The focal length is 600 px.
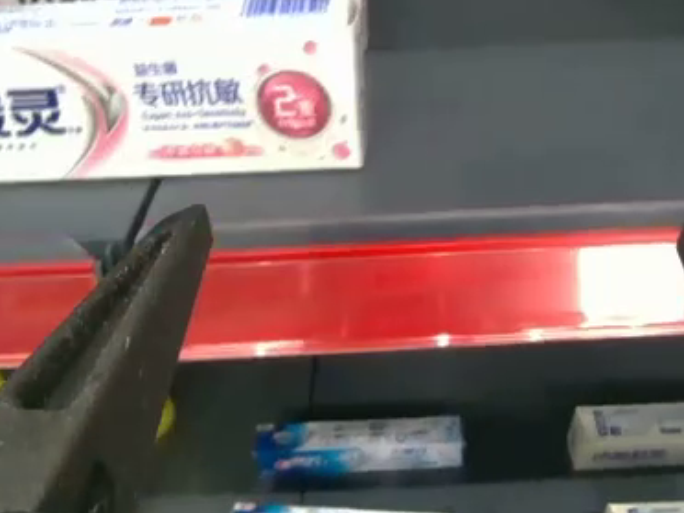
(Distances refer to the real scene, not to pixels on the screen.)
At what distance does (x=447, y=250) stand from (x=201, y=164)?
0.107m

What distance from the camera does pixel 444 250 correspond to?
21.5cm

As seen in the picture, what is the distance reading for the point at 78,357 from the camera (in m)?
0.091

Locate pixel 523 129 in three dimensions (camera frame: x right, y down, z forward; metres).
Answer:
(0.082, -0.057, 0.263)

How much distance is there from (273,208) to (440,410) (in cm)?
46.9

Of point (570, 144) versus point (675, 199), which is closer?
point (675, 199)

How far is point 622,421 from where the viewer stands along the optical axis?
1.850 feet

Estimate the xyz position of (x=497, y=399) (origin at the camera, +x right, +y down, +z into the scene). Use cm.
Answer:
(17.2, 15.8, 64.3)

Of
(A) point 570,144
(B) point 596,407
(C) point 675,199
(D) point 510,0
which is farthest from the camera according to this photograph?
(B) point 596,407

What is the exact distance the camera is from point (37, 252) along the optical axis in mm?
227

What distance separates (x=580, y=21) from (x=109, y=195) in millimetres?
282

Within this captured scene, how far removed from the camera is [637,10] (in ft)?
1.168

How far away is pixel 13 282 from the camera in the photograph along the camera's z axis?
22.9 cm

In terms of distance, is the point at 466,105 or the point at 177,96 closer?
the point at 177,96

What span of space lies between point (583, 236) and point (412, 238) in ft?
0.205

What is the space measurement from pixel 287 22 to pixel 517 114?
0.118 meters

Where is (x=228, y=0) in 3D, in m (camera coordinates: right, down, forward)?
(-0.042, -0.095, 0.228)

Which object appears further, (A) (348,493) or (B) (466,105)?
(A) (348,493)

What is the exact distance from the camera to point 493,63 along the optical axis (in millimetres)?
316

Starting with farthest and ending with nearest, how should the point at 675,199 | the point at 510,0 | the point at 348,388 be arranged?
the point at 348,388
the point at 510,0
the point at 675,199

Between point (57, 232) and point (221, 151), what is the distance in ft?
0.224

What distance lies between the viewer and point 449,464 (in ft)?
1.960

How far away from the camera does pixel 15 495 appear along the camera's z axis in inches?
2.75
